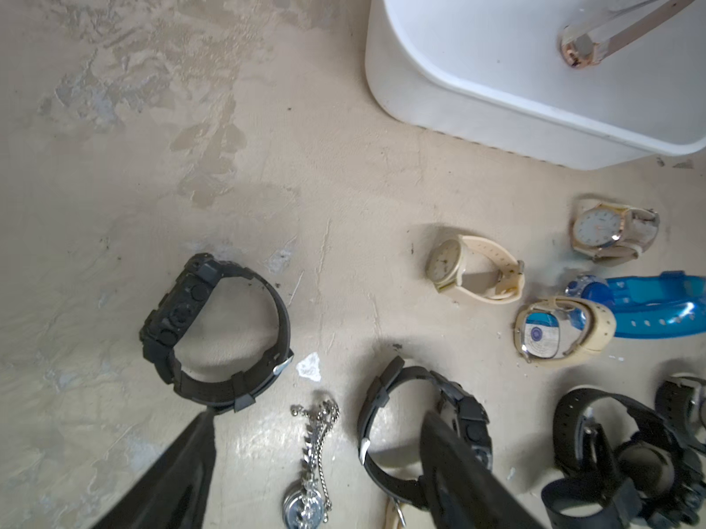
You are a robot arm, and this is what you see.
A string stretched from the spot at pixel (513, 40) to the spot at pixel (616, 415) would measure 30cm.
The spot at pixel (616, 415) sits 26cm from the camera.
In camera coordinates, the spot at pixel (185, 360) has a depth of 17cm.
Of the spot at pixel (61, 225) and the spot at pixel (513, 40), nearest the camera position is the spot at pixel (61, 225).
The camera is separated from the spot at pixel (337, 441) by 20cm.
